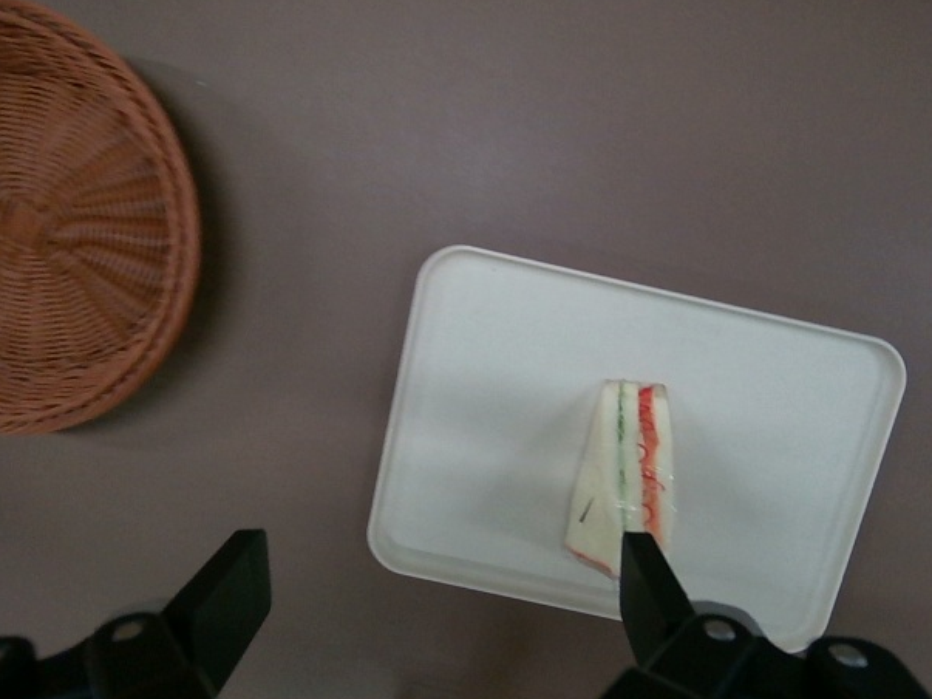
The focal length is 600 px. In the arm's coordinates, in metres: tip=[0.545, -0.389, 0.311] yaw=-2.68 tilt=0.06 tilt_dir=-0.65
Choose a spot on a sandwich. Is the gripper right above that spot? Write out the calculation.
Sandwich: pixel (628, 472)
Spot straight below the gripper: (486, 370)
Gap right in the image ≈ 0.105 m
Gap up in the image ≈ -0.074 m
Image right, in the arm's axes = (cos(yaw), sin(yaw)) = (cos(-2.68), sin(-2.68)) = (-0.895, -0.445)
Image up, in the arm's axes = (-sin(yaw), cos(yaw)) = (0.445, -0.895)
Move = gap right × image right + gap up × image up = 0.105 × (-0.895, -0.445) + (-0.074) × (0.445, -0.895) = (-0.127, 0.020) m
Target = tip + move = (0.545, -0.389) + (-0.127, 0.020) = (0.418, -0.369) m
Length of the move = √((-0.127)² + 0.020²) = 0.129 m
Lined up (within 0.02 m)? 0.129 ≥ 0.02, so no
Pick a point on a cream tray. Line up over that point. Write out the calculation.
Cream tray: pixel (490, 402)
Spot straight below the gripper: (486, 370)
Gap right in the image ≈ 0.004 m
Gap up in the image ≈ -0.026 m
Image right, in the arm's axes = (cos(yaw), sin(yaw)) = (cos(-2.68), sin(-2.68)) = (-0.895, -0.445)
Image up, in the arm's axes = (-sin(yaw), cos(yaw)) = (0.445, -0.895)
Move = gap right × image right + gap up × image up = 0.004 × (-0.895, -0.445) + (-0.026) × (0.445, -0.895) = (-0.015, 0.021) m
Target = tip + move = (0.545, -0.389) + (-0.015, 0.021) = (0.530, -0.368) m
Length of the move = √((-0.015)² + 0.021²) = 0.026 m
Already lined up (within 0.02 m)? 0.026 ≥ 0.02, so no
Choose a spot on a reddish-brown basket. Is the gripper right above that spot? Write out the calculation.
Reddish-brown basket: pixel (71, 231)
Spot straight below the gripper: (486, 370)
Gap right in the image ≈ -0.305 m
Gap up in the image ≈ 0.107 m
Image right, in the arm's axes = (cos(yaw), sin(yaw)) = (cos(-2.68), sin(-2.68)) = (-0.895, -0.445)
Image up, in the arm's axes = (-sin(yaw), cos(yaw)) = (0.445, -0.895)
Move = gap right × image right + gap up × image up = -0.305 × (-0.895, -0.445) + 0.107 × (0.445, -0.895) = (0.321, 0.040) m
Target = tip + move = (0.545, -0.389) + (0.321, 0.040) = (0.866, -0.349) m
Length of the move = √(0.321² + 0.040²) = 0.323 m
Lined up (within 0.02 m)? 0.323 ≥ 0.02, so no
